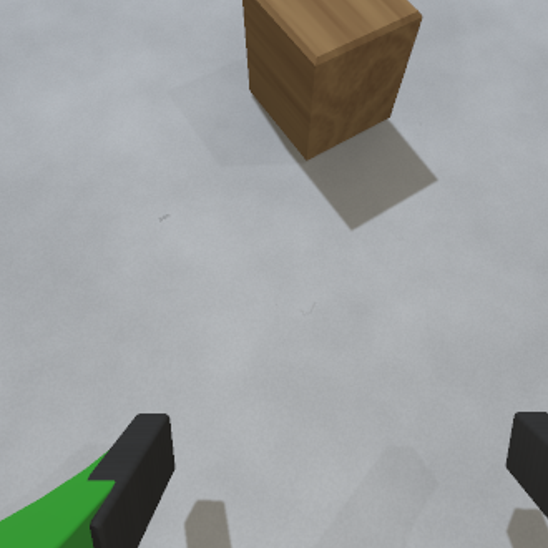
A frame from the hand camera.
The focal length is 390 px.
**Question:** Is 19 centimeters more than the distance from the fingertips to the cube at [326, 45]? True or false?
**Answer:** True.

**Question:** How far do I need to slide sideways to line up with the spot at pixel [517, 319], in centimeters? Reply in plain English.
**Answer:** The sideways correction needed to align the end effector with the spot at pixel [517, 319] is 6.1 centimeters to the right.

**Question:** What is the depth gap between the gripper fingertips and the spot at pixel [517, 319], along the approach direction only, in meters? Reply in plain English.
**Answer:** Projected onto the approach axis, the distance from the fingertips to the spot at pixel [517, 319] comes to 0.043 meters.

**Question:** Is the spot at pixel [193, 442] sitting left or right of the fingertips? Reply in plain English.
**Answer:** The side of the gripper that the spot at pixel [193, 442] is on is the left.

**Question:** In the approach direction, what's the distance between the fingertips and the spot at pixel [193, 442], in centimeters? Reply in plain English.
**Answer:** The remaining forward travel before the fingers are even with the spot at pixel [193, 442] is 1.8 centimeters.

